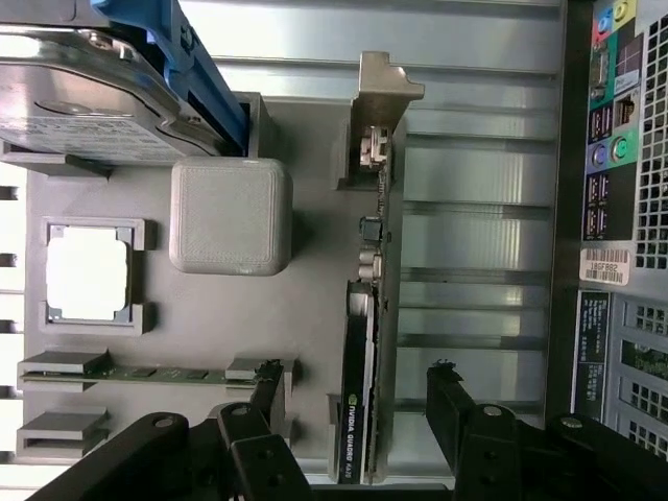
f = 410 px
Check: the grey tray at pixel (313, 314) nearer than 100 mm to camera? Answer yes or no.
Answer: No.
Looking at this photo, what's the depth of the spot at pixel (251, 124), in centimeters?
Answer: The camera is 19.6 cm from the spot at pixel (251, 124).
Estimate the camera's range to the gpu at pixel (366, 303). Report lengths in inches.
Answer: Maybe 6.6 in.
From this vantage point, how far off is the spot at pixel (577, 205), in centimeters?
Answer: Around 22.8 cm.
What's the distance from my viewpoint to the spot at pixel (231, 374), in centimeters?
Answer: Close to 21.6 cm.
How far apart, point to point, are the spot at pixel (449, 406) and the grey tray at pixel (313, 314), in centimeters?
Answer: About 13.2 cm.
